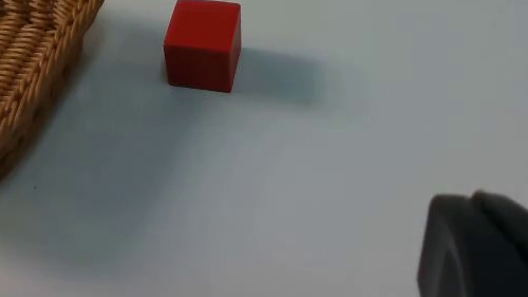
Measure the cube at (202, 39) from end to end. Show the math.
Actual span ≈ 6.8 cm
Opposite edges: (197, 88), (206, 0)
Apparent span = sqrt((206 - 197)^2 + (88 - 0)^2) = 88 px
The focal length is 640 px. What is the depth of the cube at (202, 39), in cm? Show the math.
Distance = focal length * actual span / apparent span = 640 * 6.8 / 88 = 49.5 cm
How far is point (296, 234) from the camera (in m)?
0.42
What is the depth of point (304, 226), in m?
0.42
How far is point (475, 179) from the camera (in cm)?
44.4
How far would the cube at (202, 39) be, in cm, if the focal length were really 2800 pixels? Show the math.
Distance = focal length * actual span / apparent span = 2800 * 6.8 / 88 = 216.4 cm
